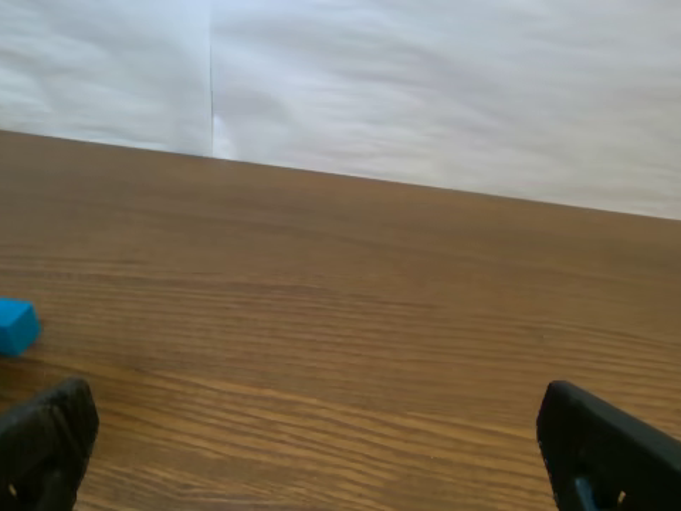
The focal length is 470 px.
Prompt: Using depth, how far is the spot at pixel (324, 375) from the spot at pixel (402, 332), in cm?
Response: 8.2 cm

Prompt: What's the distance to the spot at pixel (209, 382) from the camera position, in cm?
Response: 31.1 cm

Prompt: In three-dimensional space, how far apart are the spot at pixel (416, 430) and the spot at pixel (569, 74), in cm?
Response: 45.2 cm

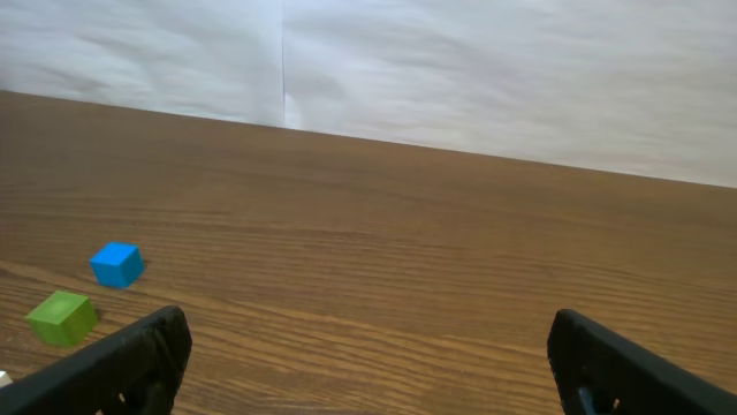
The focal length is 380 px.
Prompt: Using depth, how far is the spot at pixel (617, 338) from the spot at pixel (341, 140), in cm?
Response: 56.9 cm

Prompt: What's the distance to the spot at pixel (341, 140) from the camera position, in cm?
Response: 62.1 cm

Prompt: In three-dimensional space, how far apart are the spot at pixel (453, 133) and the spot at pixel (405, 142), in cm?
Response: 7.8 cm

